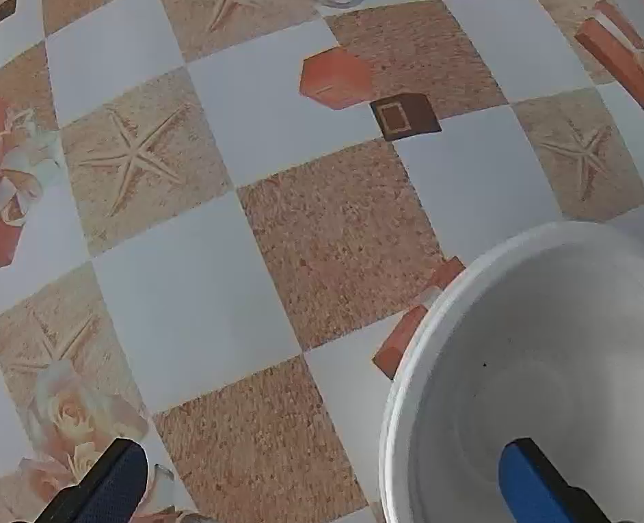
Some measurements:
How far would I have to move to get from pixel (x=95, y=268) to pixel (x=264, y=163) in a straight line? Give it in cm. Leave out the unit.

9.2

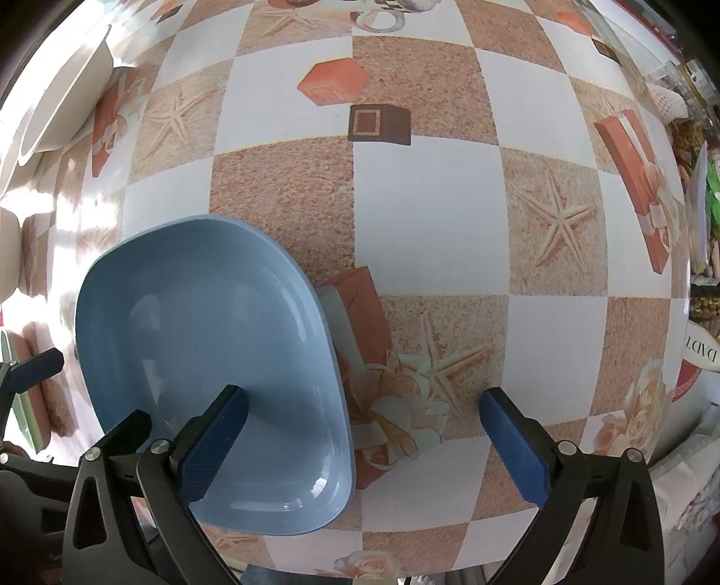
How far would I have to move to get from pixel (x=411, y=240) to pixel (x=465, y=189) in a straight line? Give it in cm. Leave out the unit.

3.9

